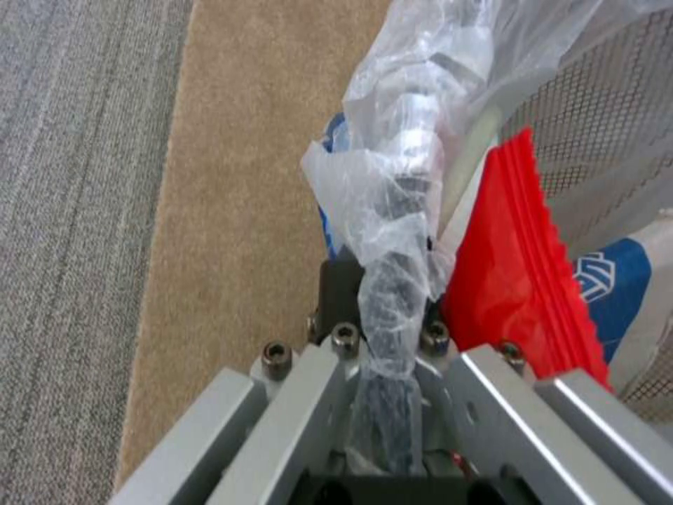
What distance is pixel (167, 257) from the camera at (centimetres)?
44.7
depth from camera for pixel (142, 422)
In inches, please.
15.0
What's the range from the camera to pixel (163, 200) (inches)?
18.6
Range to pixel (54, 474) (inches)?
14.0
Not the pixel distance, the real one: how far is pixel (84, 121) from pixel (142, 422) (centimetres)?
34.3
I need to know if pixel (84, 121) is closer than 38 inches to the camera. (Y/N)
Y.
